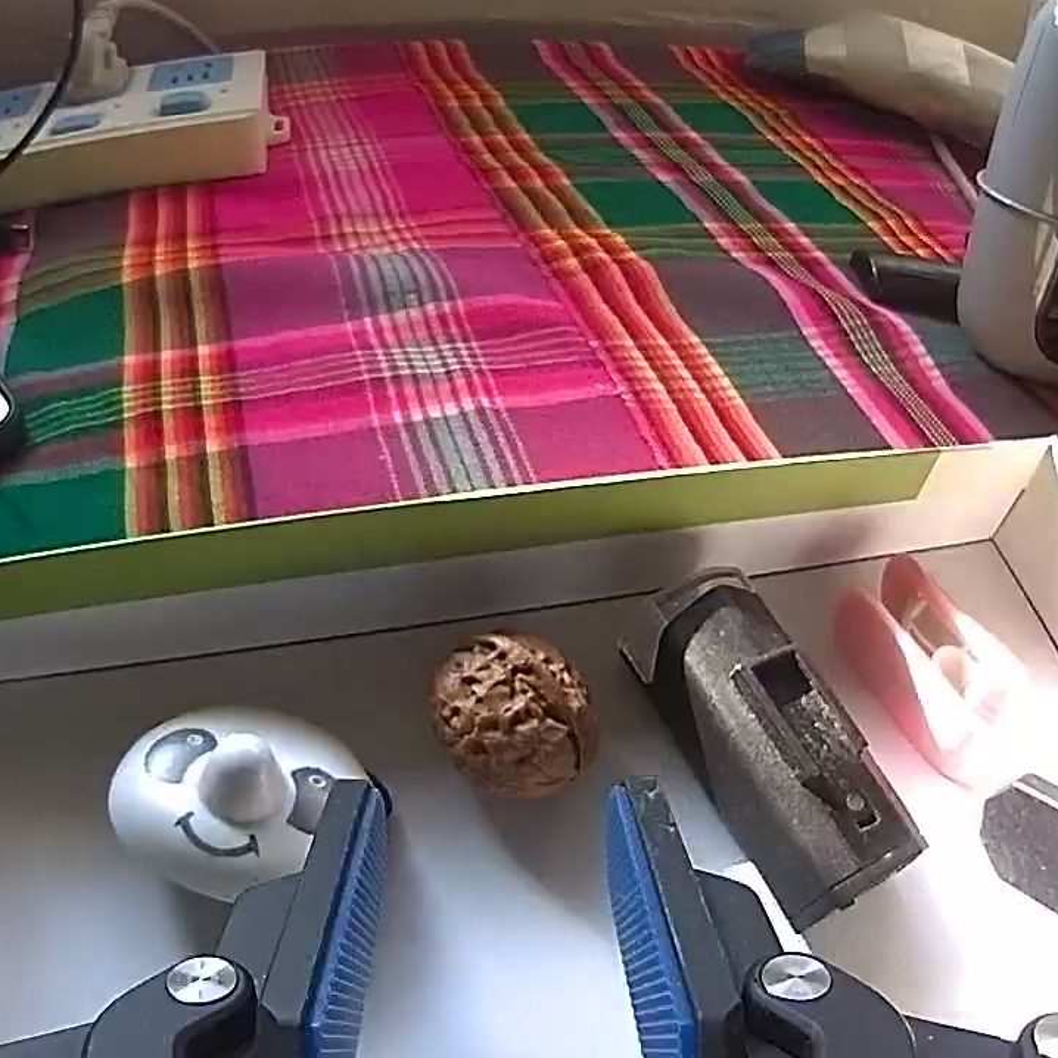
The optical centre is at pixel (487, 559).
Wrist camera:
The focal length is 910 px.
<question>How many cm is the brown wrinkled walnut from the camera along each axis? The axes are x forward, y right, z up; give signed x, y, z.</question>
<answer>14.5, 0.3, -2.2</answer>
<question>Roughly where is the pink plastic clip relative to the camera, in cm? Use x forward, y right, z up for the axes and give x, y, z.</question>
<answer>16.3, 8.5, -2.1</answer>
